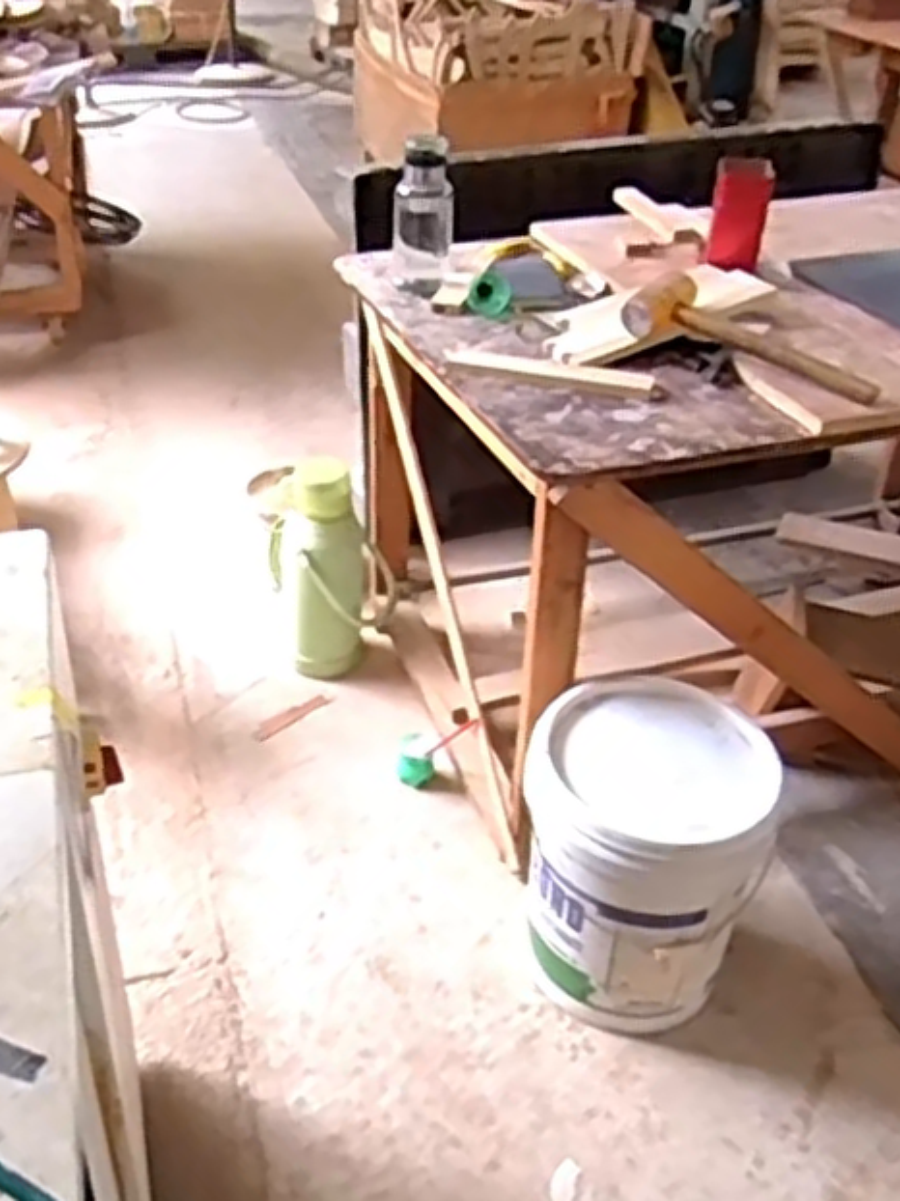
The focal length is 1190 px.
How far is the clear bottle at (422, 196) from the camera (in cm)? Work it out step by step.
Opposite edges: (424, 134), (424, 255)
Actual span ≈ 18.7 cm
Apparent span = 255 − 134 = 121 px
Depth = focal length × actual span ÷ apparent span = 1190 × 18.7 ÷ 121 = 183.9 cm
